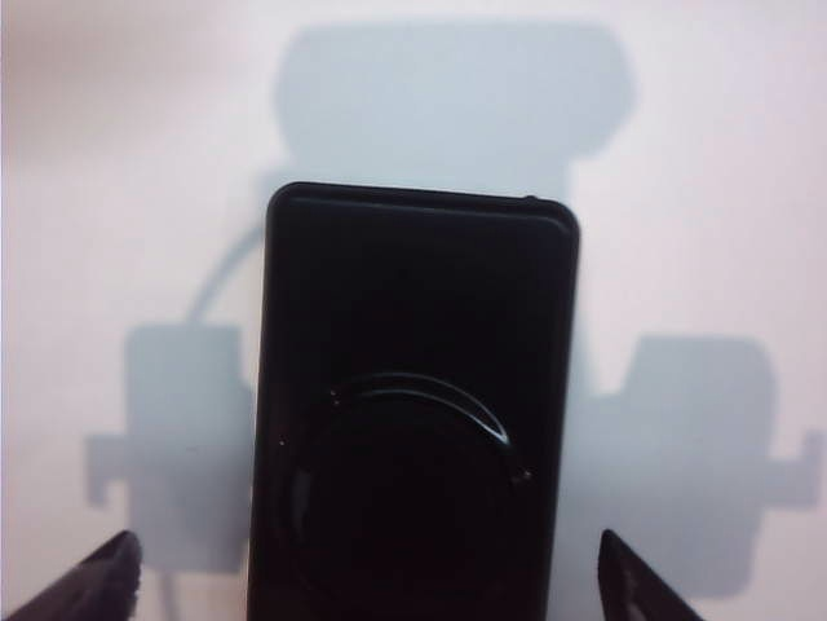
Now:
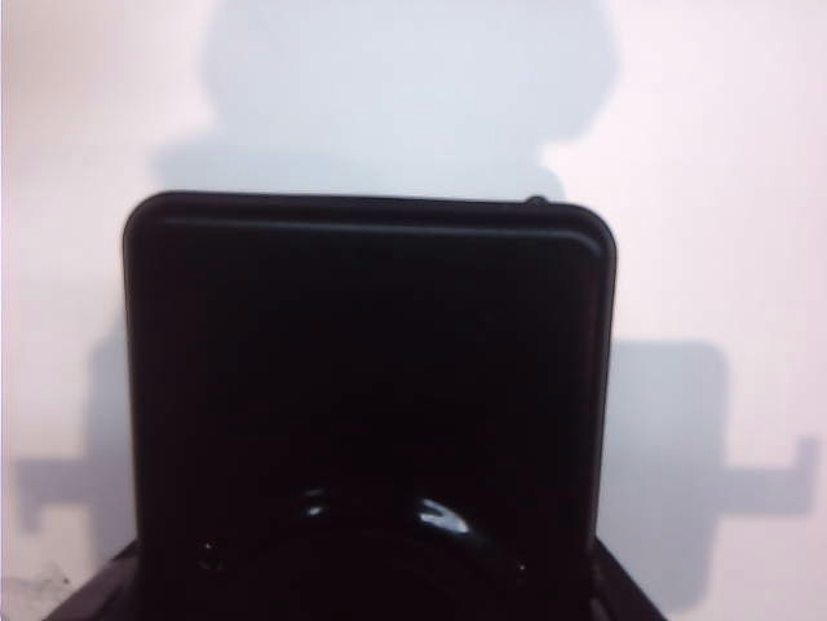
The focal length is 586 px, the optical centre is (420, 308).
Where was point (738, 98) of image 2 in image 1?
[725, 73]
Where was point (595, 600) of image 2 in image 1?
on the gripper
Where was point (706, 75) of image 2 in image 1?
[695, 52]
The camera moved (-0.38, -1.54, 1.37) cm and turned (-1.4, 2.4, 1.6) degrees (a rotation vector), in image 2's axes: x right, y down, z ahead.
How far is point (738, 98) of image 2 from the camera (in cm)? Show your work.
Match in image 1: (725, 73)
Lens distortion: small
Corrected for the turn = (725, 73) rotated by (1.4, -2.4, -1.6) degrees = (691, 53)
Parallax in x = 691 − 738 = -47 px
Pixels from centre = 691 − 420 = 271 px
Depth = (focal length × move right − pixels from centre × move ahead) ÷ parallax = (586 × (-0.38) − 271 × 1.37) ÷ (-47) = (-222.68 − 371.27) ÷ (-47) = -593.95 ÷ (-47) = 12.6 cm
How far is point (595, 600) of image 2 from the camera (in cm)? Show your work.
Match in image 1: it moves with the camera, so can't triangulate
Depth by eye ≈ 8.7 cm
